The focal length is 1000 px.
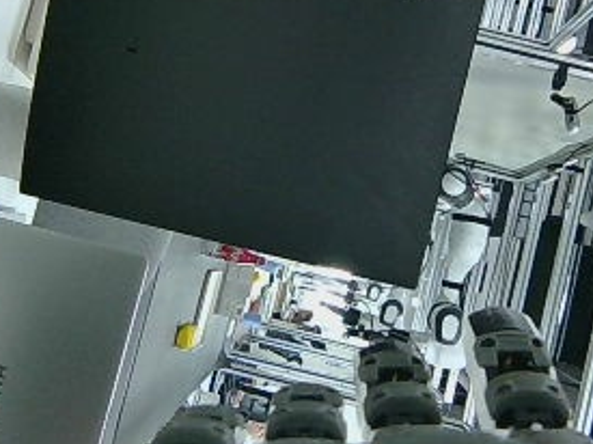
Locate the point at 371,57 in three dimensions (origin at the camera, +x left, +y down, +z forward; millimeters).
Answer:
(-54, -119, 715)

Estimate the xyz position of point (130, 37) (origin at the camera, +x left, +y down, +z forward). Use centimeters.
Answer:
(12.3, -13.7, 73.9)

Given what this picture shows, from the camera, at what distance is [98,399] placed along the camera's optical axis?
0.823 metres

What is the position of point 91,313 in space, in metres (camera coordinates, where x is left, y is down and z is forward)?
(0.168, 0.075, 0.830)

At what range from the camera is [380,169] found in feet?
2.390

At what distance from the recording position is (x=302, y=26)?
0.717m

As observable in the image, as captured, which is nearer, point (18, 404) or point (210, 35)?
point (210, 35)

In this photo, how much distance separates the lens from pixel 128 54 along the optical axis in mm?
741

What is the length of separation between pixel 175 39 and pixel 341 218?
0.180 metres

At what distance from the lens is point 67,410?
0.835 meters

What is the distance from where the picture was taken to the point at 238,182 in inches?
29.30

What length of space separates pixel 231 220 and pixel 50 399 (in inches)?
9.16

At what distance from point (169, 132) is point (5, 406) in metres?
0.290

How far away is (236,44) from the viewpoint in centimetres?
72.6

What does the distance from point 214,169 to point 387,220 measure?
13.4 cm

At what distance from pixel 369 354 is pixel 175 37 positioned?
567 millimetres

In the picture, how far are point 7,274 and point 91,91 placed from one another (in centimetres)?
20.2

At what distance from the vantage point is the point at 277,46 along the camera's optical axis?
722mm

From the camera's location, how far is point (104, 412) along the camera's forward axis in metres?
0.822
